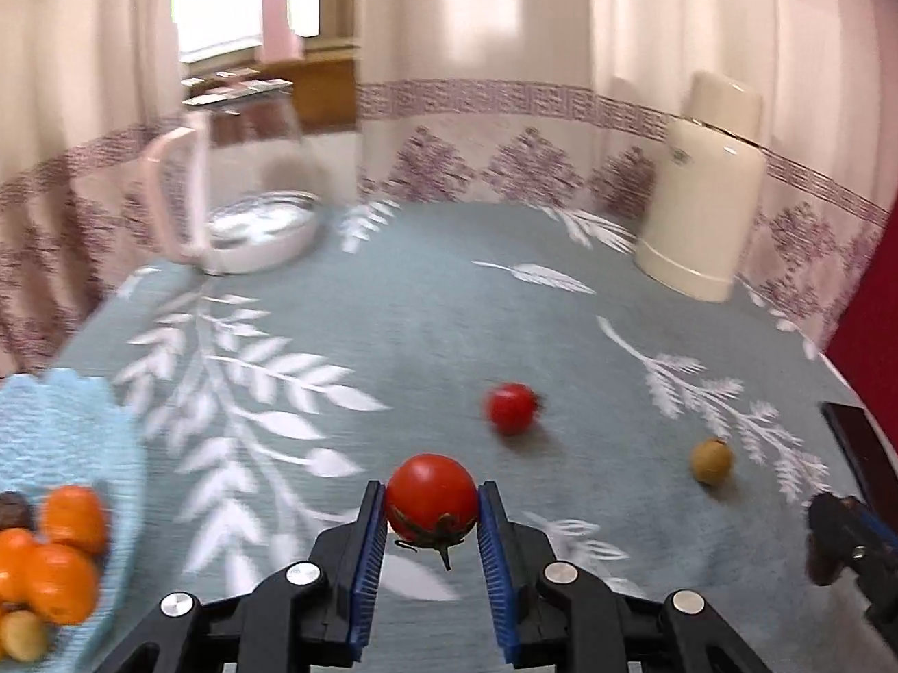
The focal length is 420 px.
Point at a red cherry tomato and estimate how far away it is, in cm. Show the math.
Location: (514, 406)
Edge pixels: (493, 388), (529, 425)
Apparent size = √((529 - 493)² + (425 - 388)²) = 52 px
Physical size ≈ 2.9 cm
Depth = focal length × physical size / apparent size = 420 × 2.9 / 52 = 23.4 cm
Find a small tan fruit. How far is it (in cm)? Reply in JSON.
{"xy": [712, 459], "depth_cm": 20.1}
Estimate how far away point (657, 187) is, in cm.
37.1
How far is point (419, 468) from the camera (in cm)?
11.7
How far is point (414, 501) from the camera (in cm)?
11.2
